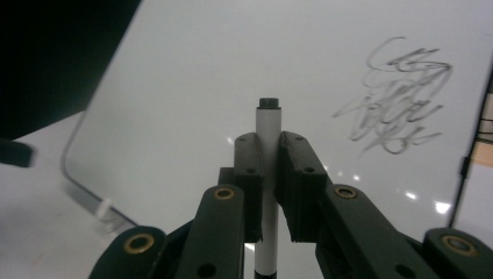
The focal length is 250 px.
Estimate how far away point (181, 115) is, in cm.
26.7
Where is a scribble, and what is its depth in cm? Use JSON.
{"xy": [401, 99], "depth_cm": 18.6}
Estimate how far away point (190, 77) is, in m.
0.280
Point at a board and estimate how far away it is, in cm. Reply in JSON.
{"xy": [233, 64], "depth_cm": 26.1}
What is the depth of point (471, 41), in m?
0.180
